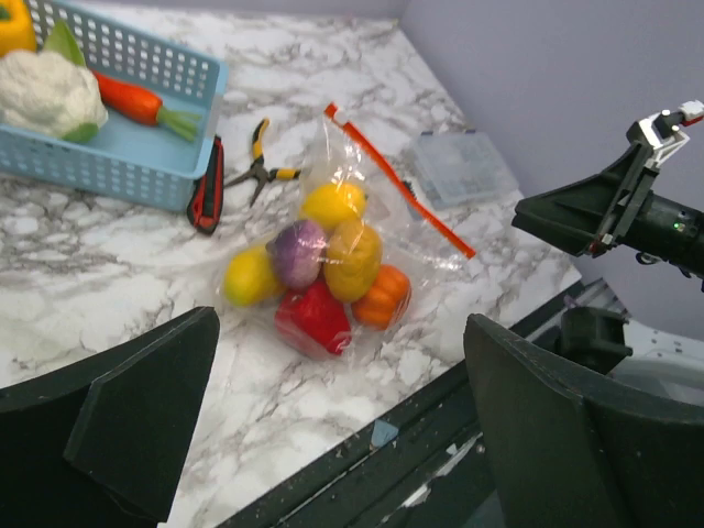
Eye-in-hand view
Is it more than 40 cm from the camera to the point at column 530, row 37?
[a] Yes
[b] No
a
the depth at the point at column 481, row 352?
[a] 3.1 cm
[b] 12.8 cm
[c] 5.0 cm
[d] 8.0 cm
b
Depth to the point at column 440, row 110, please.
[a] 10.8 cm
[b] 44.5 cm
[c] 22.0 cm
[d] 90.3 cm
d
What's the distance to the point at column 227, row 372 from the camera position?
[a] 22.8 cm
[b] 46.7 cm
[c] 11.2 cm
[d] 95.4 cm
b
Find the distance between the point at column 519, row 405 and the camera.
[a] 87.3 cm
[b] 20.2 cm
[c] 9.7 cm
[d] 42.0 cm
c
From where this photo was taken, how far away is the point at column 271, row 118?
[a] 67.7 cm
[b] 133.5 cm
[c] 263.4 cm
a
